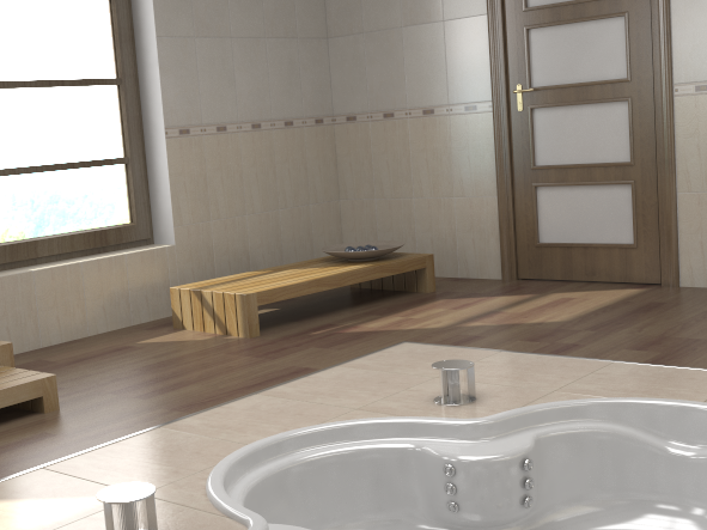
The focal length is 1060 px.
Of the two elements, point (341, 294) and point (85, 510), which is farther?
point (341, 294)

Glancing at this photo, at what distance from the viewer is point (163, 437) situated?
357 centimetres

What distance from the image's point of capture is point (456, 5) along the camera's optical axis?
6396mm

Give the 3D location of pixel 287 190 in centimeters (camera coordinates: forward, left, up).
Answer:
(675, 42, 47)

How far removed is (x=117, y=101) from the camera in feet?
19.3

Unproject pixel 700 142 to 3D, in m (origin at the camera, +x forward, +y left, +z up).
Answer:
(5.64, -1.78, 0.63)

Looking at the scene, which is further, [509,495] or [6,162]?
[6,162]

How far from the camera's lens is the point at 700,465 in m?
3.48

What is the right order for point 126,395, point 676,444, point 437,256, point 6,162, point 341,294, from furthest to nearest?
1. point 437,256
2. point 341,294
3. point 6,162
4. point 126,395
5. point 676,444

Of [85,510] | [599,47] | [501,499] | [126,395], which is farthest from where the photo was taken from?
[599,47]

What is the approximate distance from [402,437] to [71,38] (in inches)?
127

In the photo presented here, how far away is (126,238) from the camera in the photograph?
593 centimetres

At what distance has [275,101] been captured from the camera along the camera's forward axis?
6.64 meters

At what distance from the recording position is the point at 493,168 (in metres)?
6.41

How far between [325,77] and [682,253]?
257 centimetres

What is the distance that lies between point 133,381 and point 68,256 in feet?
4.77

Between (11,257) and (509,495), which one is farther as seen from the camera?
(11,257)

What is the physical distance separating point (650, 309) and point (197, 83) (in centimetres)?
279

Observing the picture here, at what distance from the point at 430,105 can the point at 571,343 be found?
2.44 metres

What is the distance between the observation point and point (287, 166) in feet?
22.1

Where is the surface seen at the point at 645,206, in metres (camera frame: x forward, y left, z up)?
(5.89, -1.57, 0.32)

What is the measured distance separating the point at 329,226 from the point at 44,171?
7.16ft

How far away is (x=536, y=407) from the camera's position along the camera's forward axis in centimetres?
360
